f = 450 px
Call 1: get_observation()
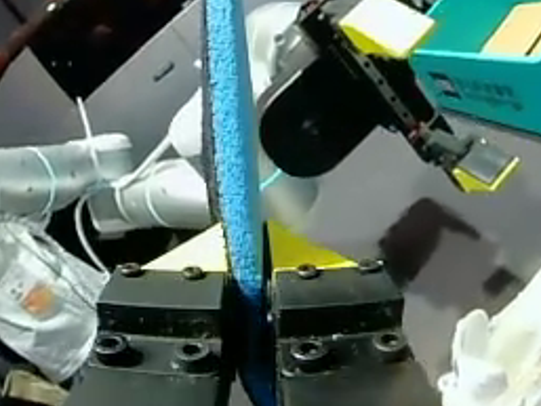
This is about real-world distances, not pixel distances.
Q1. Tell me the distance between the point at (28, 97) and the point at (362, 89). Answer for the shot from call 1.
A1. 2.73 m

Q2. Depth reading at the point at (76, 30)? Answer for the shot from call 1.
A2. 2.42 m

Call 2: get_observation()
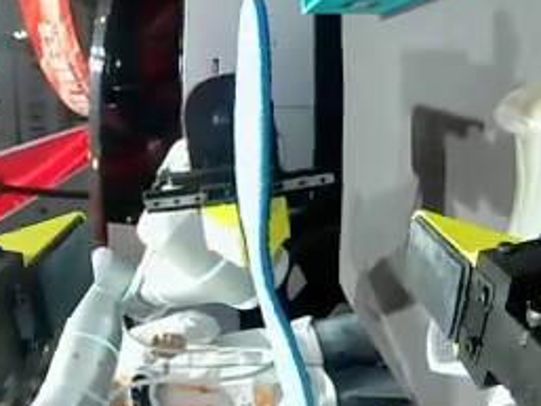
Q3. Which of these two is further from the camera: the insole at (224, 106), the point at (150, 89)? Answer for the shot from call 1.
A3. the point at (150, 89)

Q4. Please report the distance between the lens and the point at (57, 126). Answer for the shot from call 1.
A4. 2.51 m

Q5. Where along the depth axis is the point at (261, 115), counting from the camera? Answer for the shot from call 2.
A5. 0.18 m

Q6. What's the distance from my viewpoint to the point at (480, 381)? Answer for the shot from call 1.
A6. 0.24 m

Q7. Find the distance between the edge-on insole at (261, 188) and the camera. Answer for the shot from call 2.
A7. 0.19 m

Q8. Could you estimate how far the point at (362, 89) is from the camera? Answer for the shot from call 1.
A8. 0.28 m

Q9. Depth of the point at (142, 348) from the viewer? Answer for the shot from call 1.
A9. 0.09 m

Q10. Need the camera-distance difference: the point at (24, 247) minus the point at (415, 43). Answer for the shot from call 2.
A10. -0.49 m

